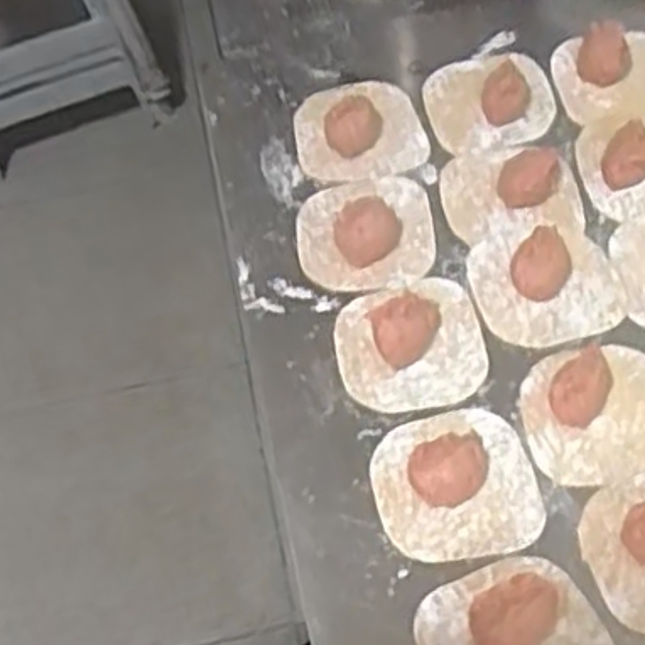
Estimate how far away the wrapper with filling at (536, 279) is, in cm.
56.5
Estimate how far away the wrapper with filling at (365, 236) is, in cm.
58.9
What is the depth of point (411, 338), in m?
0.538
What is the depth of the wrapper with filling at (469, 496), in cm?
50.8
